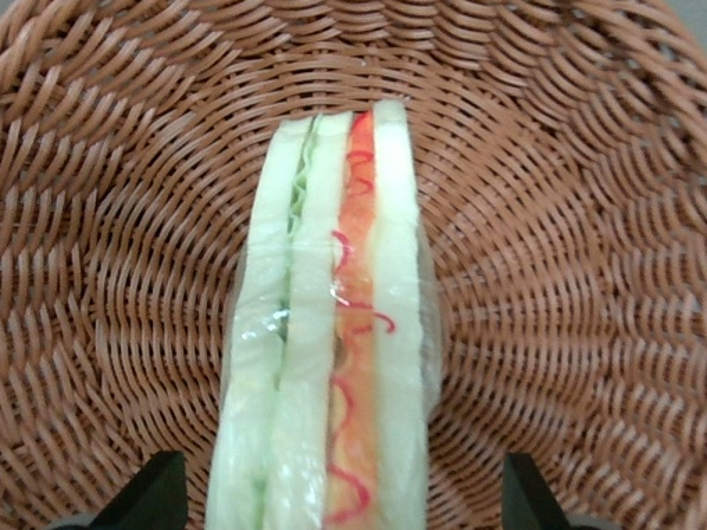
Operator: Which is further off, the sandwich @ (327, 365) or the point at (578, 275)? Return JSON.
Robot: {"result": "point at (578, 275)"}
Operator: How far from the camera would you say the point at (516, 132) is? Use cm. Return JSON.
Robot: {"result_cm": 20.5}
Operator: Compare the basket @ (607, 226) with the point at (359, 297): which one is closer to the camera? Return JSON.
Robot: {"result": "point at (359, 297)"}
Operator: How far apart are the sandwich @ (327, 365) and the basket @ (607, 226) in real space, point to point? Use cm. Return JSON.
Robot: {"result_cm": 13.7}
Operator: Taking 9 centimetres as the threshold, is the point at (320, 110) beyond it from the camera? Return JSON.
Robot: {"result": true}
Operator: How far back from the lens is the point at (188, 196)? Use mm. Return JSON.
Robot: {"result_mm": 219}
